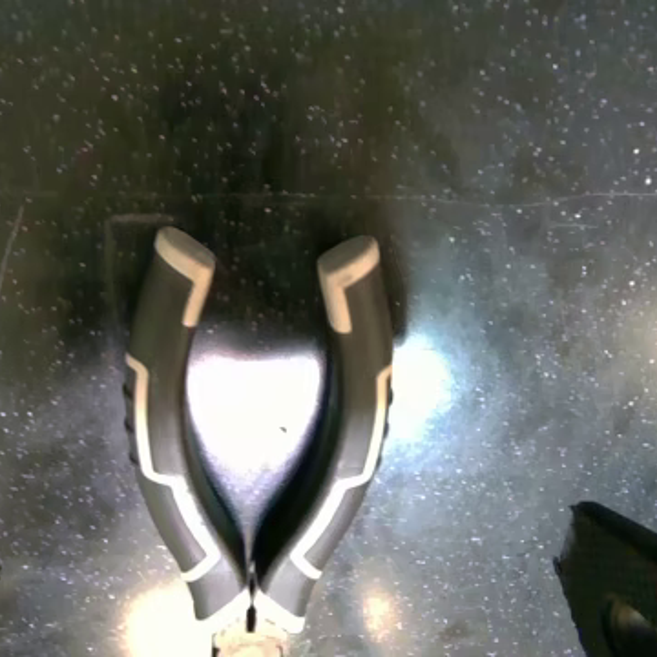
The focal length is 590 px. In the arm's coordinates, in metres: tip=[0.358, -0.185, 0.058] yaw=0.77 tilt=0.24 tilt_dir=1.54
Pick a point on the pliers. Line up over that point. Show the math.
Pliers: at (168, 413)
Spot straight below the gripper: (244, 422)
Offset right in the image ≈ -0.016 m
Offset up in the image ≈ 0.010 m
Image right, in the arm's axes = (cos(yaw), sin(yaw)) = (cos(0.77), sin(0.77)) = (0.718, 0.696)
Image up, in the arm's axes = (-sin(yaw), cos(yaw)) = (-0.696, 0.718)
Move = offset right * image right + offset up * image up = -0.016 * (0.718, 0.696) + 0.010 * (-0.696, 0.718) = (-0.018, -0.004) m
Target = tip + move = (0.358, -0.185) + (-0.018, -0.004) = (0.340, -0.189) m
Distance to move = sqrt((-0.018)^2 + (-0.004)^2) = 0.018 m
Lined up to begin with (within 0.02 m)? 0.018 < 0.02, so yes
